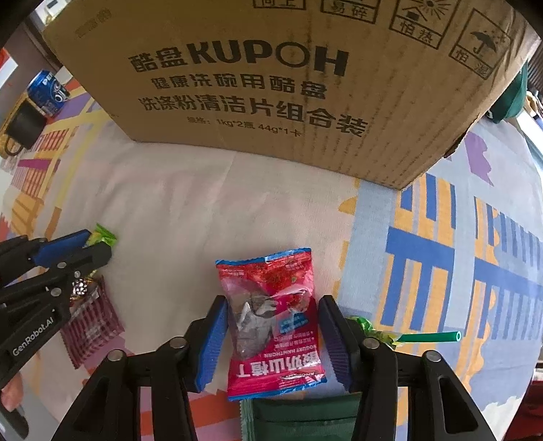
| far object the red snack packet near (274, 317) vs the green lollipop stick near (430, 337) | the red snack packet |
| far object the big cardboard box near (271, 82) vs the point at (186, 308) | the point at (186, 308) |
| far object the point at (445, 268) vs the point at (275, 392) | the point at (445, 268) |
